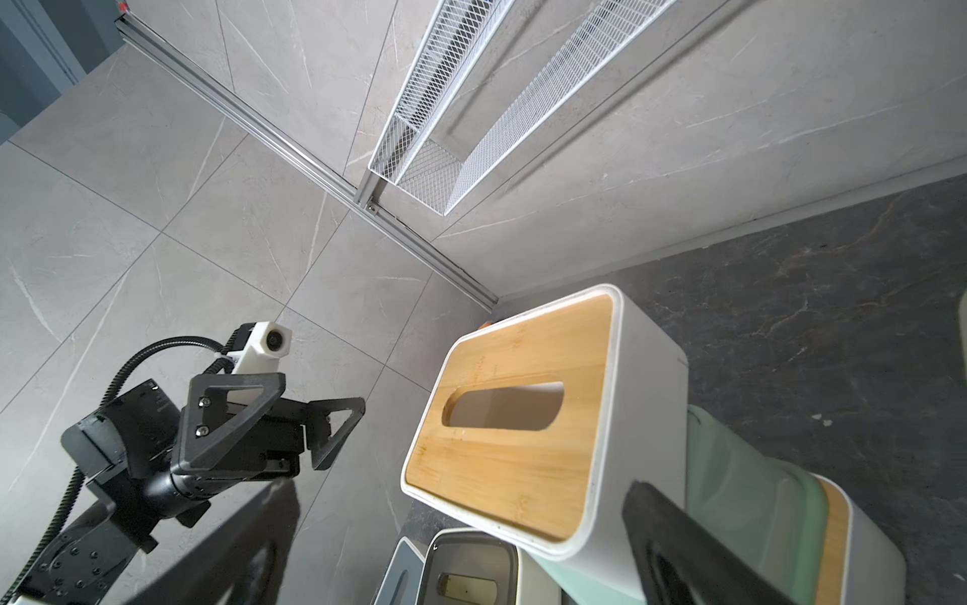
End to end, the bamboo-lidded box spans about 18.3 centimetres.
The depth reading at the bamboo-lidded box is 17.8 centimetres.
